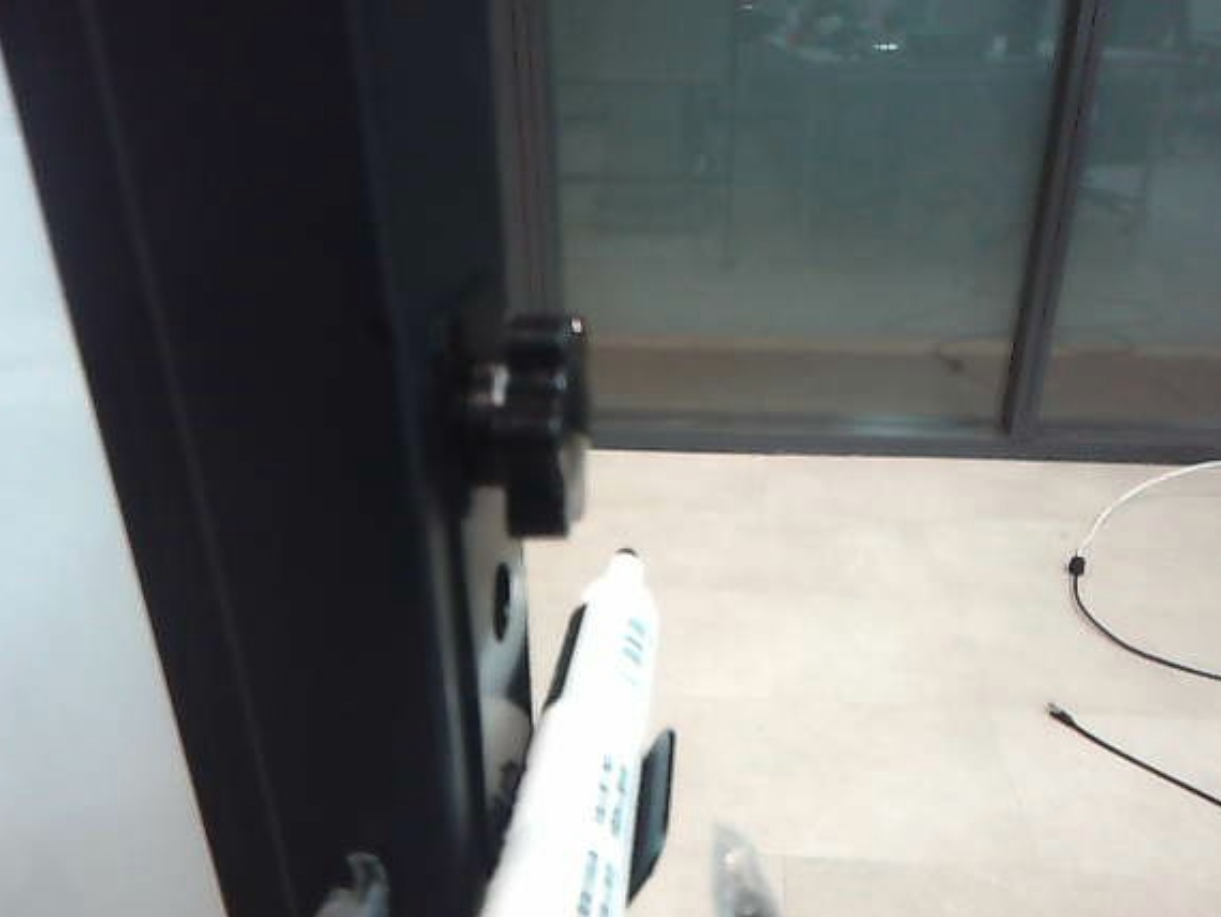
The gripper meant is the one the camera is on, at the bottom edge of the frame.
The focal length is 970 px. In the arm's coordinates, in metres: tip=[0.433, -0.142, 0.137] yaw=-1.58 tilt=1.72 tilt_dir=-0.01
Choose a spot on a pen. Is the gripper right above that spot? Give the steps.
Pen: pixel (577, 834)
Where the gripper would land: (553, 898)
Offset right in the image ≈ 0.002 m
Offset up in the image ≈ 0.009 m
Image right, in the arm's axes = (cos(yaw), sin(yaw)) = (cos(-1.58), sin(-1.58)) = (-0.009, -1.000)
Image up, in the arm's axes = (-sin(yaw), cos(yaw)) = (1.000, -0.009)
Move = offset right × image right + offset up × image up = 0.002 × (-0.009, -1.000) + 0.009 × (1.000, -0.009) = (0.009, -0.002) m
Goal = tip + move = (0.433, -0.142) + (0.009, -0.002) = (0.442, -0.144) m
Distance to move = √(0.009² + (-0.002)²) = 0.009 m
Lined up (within 0.02 m)? 0.009 < 0.02, so yes
